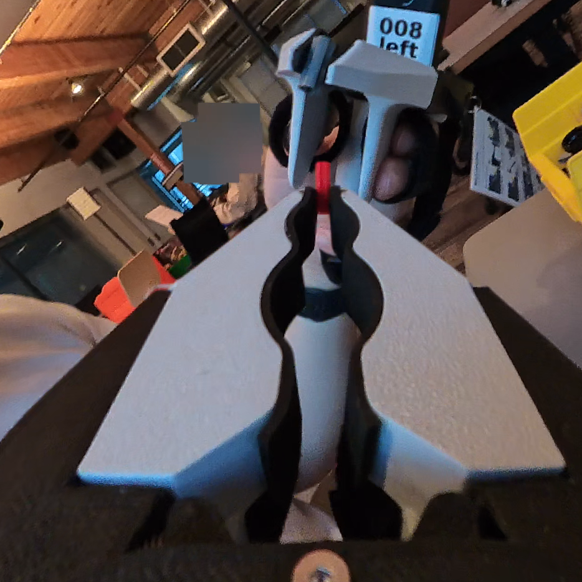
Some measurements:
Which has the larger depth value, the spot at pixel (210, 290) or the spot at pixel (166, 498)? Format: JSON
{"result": "spot at pixel (210, 290)"}
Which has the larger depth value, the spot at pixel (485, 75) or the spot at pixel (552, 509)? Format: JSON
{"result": "spot at pixel (485, 75)"}
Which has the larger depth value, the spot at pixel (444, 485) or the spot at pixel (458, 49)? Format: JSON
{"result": "spot at pixel (458, 49)"}
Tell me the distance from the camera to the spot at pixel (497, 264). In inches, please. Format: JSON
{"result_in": 20.0}
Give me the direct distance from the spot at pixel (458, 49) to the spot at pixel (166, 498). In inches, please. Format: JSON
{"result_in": 75.6}
